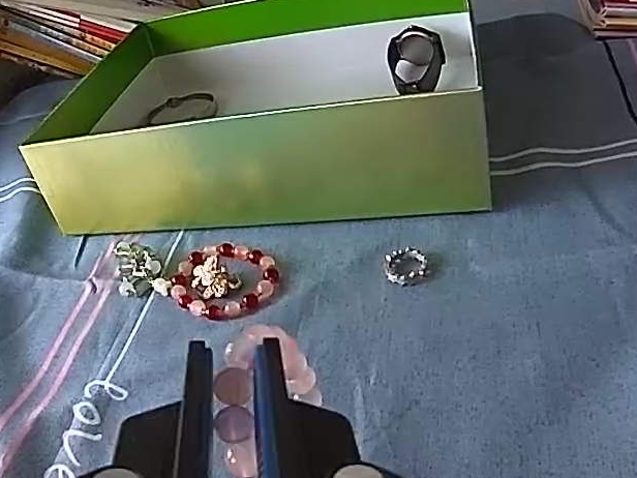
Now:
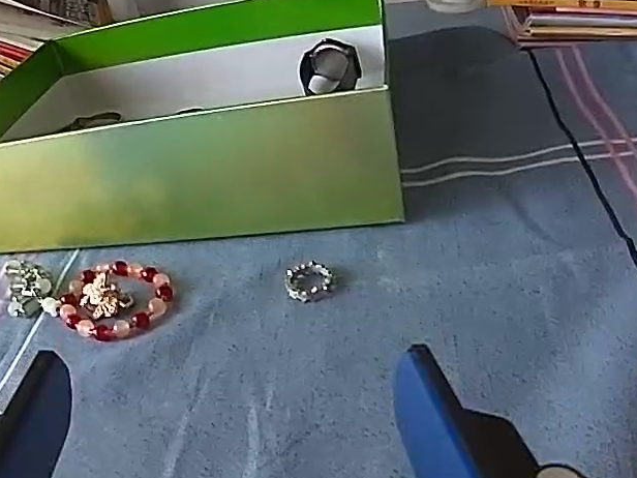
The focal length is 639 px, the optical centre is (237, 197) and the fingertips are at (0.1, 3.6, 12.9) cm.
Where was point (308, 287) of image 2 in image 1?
[405, 272]
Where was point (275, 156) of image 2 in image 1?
[371, 149]
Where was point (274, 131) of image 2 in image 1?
[370, 127]
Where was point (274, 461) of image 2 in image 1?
[379, 434]
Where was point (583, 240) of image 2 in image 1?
out of view
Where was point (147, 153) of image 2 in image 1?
[249, 144]
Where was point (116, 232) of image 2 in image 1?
[219, 215]
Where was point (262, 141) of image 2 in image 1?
[359, 135]
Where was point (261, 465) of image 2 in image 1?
[367, 437]
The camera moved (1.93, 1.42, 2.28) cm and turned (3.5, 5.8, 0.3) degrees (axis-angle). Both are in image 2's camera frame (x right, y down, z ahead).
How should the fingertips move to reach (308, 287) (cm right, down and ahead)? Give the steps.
In image 1: (405, 272)
Lens distortion: too large to triangulate
Depth ≈ 28.2 cm
Right of the camera = (x − centre x) × depth ÷ focal length = (308 − 237) × 28.2 ÷ 639 = 3.1 cm
Down from the camera = (y − centre y) × depth ÷ focal length = (287 − 197) × 28.2 ÷ 639 = 4.0 cm
From the fingertips = (right, down, depth) − fingertips = (3.1, 4.0, 28.2) − (0.1, 3.6, 12.9) = (3.0, 0.4, 15.3) cm
Between the fingers? no
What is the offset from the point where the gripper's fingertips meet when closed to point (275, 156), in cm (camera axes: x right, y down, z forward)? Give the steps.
In image 1: (371, 149)
Lens distortion: too large to triangulate
Depth ≈ 29.8 cm
Right of the camera = (x − centre x) × depth ÷ focal length = (275 − 237) × 29.8 ÷ 639 = 1.8 cm
Down from the camera = (y − centre y) × depth ÷ focal length = (156 − 197) × 29.8 ÷ 639 = -1.9 cm
From the fingertips = (right, down, depth) − fingertips = (1.8, -1.9, 29.8) − (0.1, 3.6, 12.9) = (1.7, -5.5, 16.9) cm
Between the fingers? no
